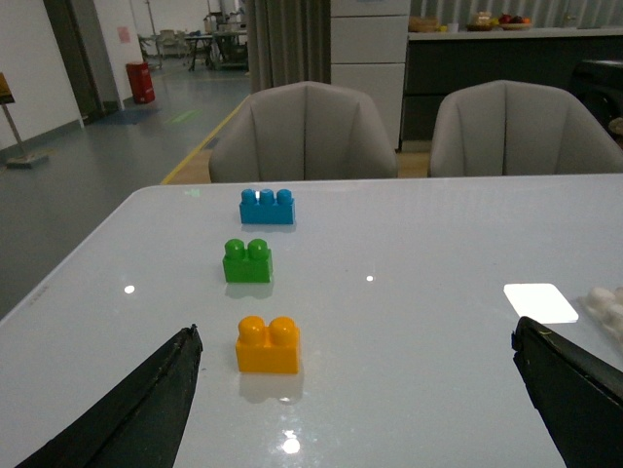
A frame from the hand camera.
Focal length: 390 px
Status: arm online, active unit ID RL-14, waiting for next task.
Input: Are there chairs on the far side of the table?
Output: Yes, there are chairs behind the table.
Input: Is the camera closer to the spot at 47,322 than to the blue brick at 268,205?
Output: Yes
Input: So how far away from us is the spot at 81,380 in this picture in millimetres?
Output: Approximately 418 millimetres
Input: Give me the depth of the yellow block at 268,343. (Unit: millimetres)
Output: Approximately 395 millimetres
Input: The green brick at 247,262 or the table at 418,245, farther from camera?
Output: The table
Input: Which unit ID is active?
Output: The active unit ID is RL-14.
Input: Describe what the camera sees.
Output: A glossy white table with a few toy bricks and a small white square on it, two chairs behind it, and dark gripper fingers at the left and right edges.
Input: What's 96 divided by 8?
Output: It's 12.
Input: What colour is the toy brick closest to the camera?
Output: The closest brick is orange.
